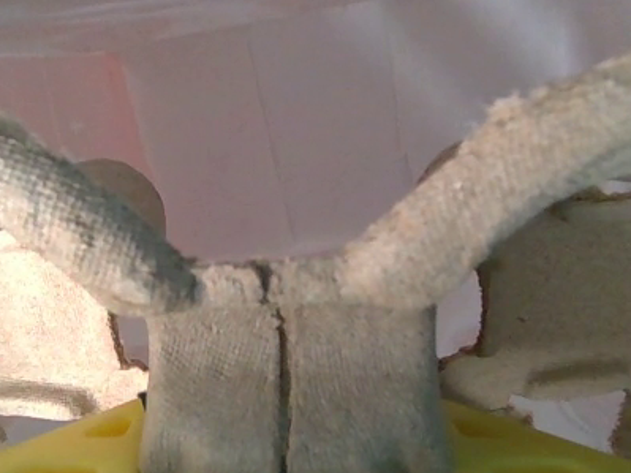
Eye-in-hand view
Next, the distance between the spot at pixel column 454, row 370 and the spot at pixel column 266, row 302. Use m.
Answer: 0.036 m or so.
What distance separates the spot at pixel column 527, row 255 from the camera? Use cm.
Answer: Estimated at 8.1 cm.
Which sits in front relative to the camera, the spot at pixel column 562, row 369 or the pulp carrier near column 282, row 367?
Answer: The nearer one is the pulp carrier near column 282, row 367.
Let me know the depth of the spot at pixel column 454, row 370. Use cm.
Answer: That's 8.6 cm.
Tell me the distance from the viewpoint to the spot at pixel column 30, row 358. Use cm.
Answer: Close to 9.1 cm.
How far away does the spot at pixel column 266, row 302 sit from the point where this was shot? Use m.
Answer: 0.062 m or so.
